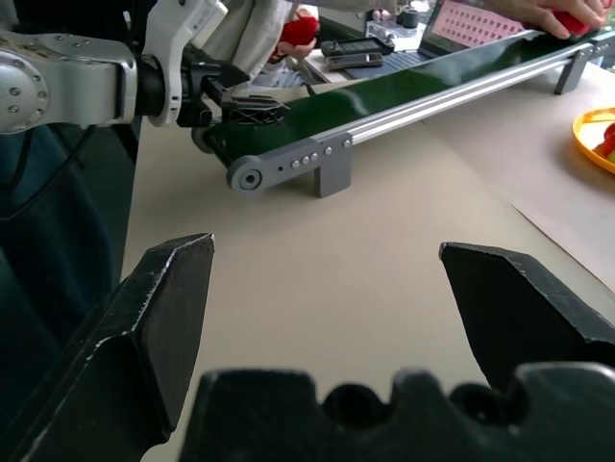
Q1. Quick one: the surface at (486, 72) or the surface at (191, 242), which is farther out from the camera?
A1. The surface at (486, 72)

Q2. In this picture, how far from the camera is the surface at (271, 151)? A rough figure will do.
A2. ~0.34m

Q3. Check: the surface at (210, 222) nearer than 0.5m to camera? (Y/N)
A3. Y

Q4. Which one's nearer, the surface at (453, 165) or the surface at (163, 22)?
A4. The surface at (163, 22)

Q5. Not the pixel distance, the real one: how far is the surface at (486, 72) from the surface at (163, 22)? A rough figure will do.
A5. ~0.41m

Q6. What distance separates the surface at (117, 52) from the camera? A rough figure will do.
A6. ~0.27m

